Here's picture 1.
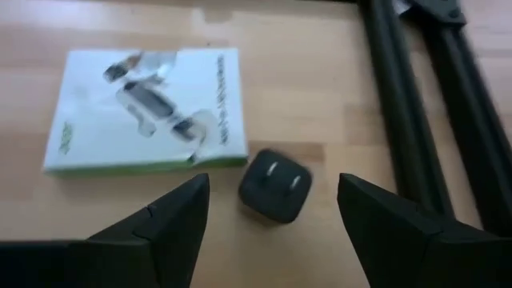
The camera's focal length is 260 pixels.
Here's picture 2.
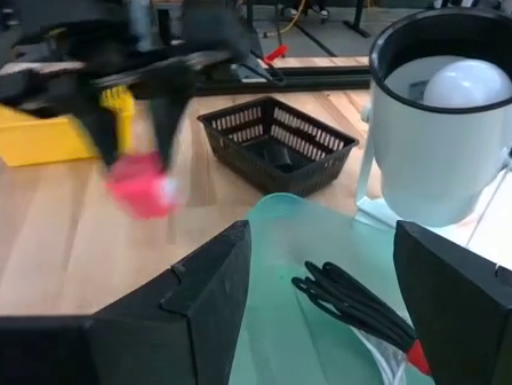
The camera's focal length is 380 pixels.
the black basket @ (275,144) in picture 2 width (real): 0.17 meters
